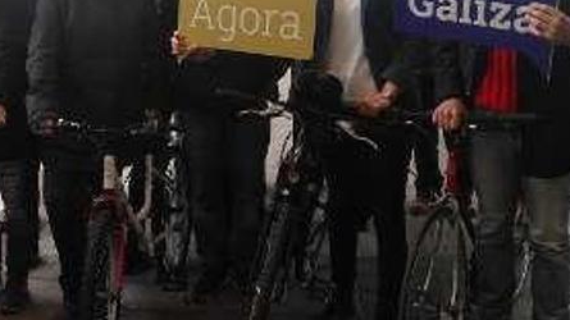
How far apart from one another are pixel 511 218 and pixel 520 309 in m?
1.05

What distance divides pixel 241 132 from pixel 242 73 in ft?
0.84

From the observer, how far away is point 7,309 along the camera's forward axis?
13.3 ft

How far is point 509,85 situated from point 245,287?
5.43 ft

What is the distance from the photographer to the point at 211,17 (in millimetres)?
3526

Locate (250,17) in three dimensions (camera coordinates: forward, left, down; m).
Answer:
(3.50, 0.13, -0.55)

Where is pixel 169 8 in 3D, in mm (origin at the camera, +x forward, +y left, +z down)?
(3871, 498, -658)

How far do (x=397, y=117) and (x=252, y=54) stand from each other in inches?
35.7

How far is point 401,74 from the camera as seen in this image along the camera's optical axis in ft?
11.3

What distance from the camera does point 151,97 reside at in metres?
3.85

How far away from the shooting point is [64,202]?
3.74 metres

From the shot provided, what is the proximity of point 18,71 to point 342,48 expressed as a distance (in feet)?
4.51

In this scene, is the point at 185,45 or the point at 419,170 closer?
the point at 185,45

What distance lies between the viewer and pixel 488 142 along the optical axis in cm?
335

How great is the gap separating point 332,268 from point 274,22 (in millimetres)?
1215

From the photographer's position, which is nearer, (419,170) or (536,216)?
(536,216)

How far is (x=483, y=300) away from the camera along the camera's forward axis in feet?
12.2

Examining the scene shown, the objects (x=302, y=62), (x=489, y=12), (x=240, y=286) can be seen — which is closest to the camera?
(x=489, y=12)

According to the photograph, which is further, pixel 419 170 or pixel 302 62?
pixel 419 170

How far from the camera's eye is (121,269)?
3.56 meters

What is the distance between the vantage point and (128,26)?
3.65m

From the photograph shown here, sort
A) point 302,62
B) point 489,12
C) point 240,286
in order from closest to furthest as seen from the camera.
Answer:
point 489,12
point 302,62
point 240,286

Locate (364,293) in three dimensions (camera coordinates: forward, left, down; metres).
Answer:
(4.54, -0.38, 0.66)
